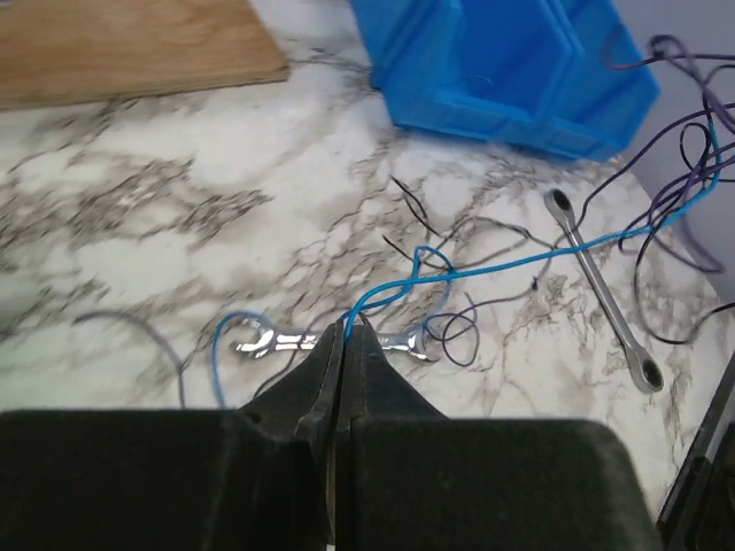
Which is closer to where the photo was taken from, point x=609, y=109 or point x=253, y=183?
Point x=253, y=183.
Which is closer to where the photo was taken from, point x=272, y=110 or point x=183, y=419?
Point x=183, y=419.
Which is closer to where the photo was taken from, point x=481, y=398 or point x=107, y=393?
Point x=107, y=393.
distance camera point x=639, y=103
Approximately 504 mm.
Estimate the distance that separates point x=481, y=398 and point x=107, y=393.
Approximately 244 mm.
